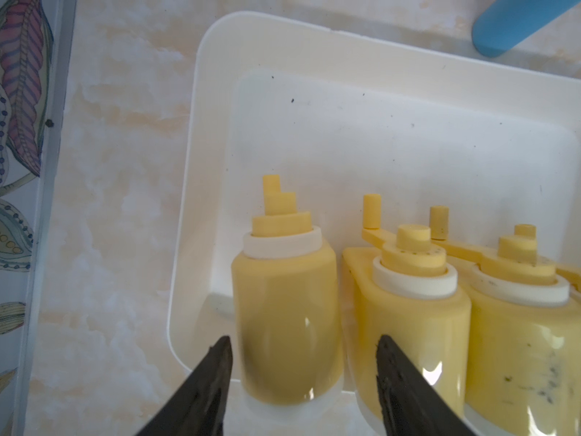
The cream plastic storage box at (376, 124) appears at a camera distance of 16 centimeters.
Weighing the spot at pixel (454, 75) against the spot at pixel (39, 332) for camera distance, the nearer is the spot at pixel (454, 75).
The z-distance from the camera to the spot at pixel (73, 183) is 18 centimeters.
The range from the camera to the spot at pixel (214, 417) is 8 centimeters.
